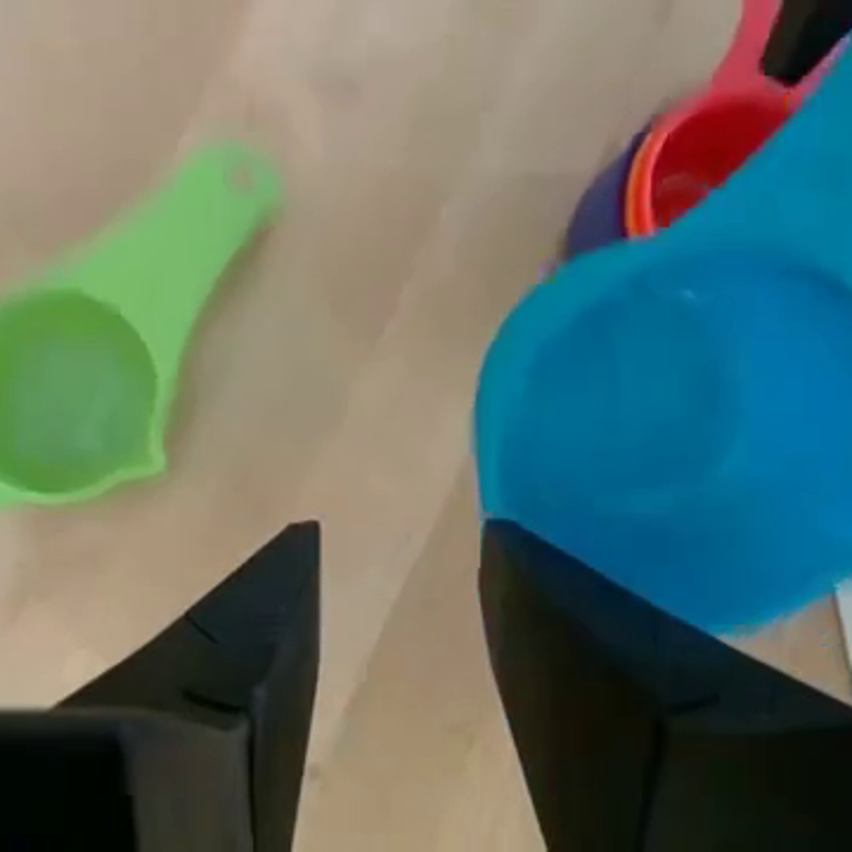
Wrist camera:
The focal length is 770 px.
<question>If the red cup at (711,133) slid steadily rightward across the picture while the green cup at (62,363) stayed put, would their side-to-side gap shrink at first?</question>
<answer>no</answer>
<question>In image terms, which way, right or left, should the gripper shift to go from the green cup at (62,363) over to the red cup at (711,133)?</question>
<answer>right</answer>
